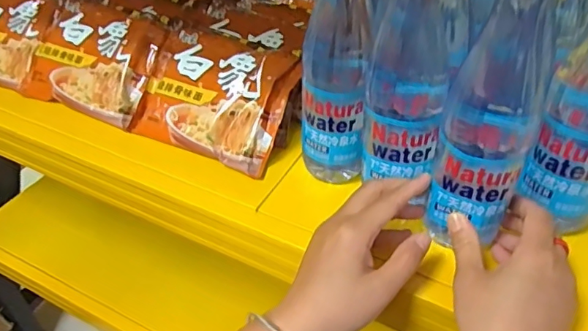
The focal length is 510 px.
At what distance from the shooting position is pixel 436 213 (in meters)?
0.399

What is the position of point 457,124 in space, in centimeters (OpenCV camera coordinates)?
(11.3, -2.8, 35.1)

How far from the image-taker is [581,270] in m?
0.603

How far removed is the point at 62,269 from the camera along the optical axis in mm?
1068

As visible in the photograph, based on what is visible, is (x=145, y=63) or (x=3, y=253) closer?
(x=145, y=63)

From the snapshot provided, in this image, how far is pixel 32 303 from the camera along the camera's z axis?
3.853 ft

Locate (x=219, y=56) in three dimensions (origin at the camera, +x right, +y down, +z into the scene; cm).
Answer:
(-7.6, -11.2, 52.1)

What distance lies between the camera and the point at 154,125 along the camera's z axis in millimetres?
536

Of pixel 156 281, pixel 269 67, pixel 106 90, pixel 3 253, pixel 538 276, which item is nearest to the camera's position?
pixel 538 276

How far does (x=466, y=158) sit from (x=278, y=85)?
20.9 centimetres

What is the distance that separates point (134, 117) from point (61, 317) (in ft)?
2.952

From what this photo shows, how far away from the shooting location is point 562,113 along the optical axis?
0.364 metres

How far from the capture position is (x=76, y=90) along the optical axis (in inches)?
22.42

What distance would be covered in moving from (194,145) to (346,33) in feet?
0.661

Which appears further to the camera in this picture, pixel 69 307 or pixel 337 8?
pixel 69 307

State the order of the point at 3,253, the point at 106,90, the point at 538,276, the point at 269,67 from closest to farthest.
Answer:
the point at 538,276, the point at 269,67, the point at 106,90, the point at 3,253

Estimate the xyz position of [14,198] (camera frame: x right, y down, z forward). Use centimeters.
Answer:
(-56.1, 6.6, 102.1)

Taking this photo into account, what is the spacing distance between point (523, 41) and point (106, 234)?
3.100ft

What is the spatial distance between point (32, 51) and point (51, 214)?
19.68 inches

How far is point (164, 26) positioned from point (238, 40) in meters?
0.103

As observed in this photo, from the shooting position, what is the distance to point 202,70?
529 mm

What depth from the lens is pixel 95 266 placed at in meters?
1.083

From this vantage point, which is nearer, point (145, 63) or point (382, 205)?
point (382, 205)
